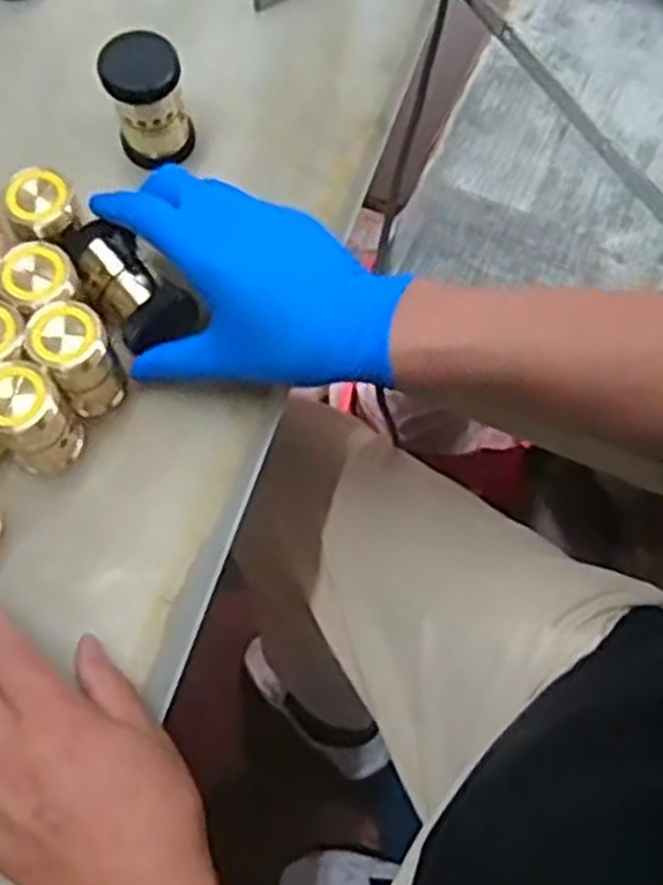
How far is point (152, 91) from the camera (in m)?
0.508
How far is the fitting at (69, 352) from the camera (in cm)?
47.3
